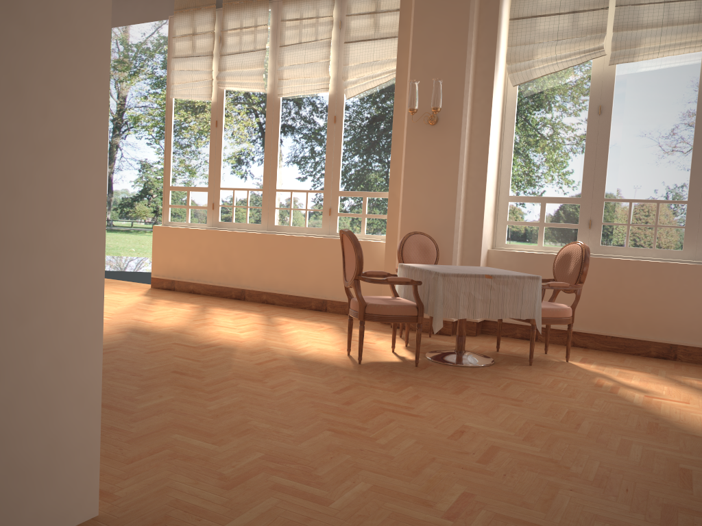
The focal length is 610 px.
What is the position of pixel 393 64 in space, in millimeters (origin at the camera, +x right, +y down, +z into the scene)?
(427, -2093, 6160)

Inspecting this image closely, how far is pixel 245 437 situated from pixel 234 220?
492 centimetres

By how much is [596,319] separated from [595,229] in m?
0.80

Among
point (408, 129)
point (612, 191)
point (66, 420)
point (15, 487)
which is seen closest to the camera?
point (15, 487)

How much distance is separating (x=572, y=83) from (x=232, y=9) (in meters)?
4.03

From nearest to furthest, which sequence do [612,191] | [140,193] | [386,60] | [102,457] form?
[102,457] → [612,191] → [386,60] → [140,193]

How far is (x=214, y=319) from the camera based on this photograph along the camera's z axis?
5.70 metres

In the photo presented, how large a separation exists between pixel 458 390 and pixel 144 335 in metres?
2.54

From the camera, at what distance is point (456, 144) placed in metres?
5.42

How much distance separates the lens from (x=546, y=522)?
205 centimetres

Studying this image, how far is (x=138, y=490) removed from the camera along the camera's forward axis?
6.95ft

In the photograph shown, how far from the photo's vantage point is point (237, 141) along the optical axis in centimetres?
724

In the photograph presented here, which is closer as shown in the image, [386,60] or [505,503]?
[505,503]

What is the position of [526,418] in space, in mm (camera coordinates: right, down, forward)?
(921, 778, 3198)

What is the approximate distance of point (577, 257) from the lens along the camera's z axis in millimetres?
4669

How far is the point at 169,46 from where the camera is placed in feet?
25.3

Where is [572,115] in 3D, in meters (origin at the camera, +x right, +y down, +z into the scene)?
(1.97, -1.38, 5.43)

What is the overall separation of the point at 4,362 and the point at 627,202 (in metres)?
4.97

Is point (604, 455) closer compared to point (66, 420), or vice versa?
point (66, 420)

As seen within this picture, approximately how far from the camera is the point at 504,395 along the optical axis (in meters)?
3.62

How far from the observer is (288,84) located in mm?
6799

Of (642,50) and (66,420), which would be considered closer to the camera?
(66,420)

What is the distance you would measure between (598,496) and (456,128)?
3.78 metres
